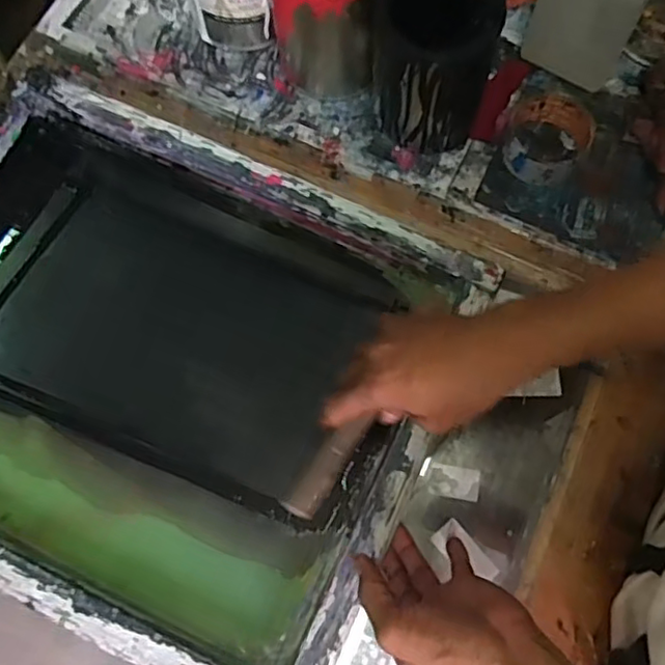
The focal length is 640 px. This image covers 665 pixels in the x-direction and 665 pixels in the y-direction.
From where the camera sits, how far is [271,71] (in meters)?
0.65

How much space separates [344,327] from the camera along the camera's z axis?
554 millimetres

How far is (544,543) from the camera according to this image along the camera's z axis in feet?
1.71

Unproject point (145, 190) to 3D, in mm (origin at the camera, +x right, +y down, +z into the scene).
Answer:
(-175, -135, 608)

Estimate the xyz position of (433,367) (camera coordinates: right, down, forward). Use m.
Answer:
(0.060, 0.021, 0.378)

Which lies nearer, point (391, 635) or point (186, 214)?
point (391, 635)

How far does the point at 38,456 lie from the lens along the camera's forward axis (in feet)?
1.78

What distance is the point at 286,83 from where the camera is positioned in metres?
0.64

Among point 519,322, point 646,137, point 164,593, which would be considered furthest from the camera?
point 646,137

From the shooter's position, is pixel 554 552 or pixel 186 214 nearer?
pixel 554 552

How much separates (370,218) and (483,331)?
213mm

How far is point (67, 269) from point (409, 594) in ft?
1.32

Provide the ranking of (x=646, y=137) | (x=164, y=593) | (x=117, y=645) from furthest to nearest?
(x=646, y=137) > (x=164, y=593) > (x=117, y=645)

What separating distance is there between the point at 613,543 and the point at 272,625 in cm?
28.1

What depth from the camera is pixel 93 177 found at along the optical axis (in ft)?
2.01

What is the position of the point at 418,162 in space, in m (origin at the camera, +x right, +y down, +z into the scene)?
(0.085, -0.167, 0.611)

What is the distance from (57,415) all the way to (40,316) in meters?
0.09

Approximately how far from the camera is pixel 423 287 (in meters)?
0.57

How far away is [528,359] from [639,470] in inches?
10.14

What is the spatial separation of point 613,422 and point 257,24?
50.5 centimetres

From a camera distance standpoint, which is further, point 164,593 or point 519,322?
point 164,593

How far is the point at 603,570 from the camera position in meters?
0.51

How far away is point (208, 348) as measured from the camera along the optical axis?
560mm
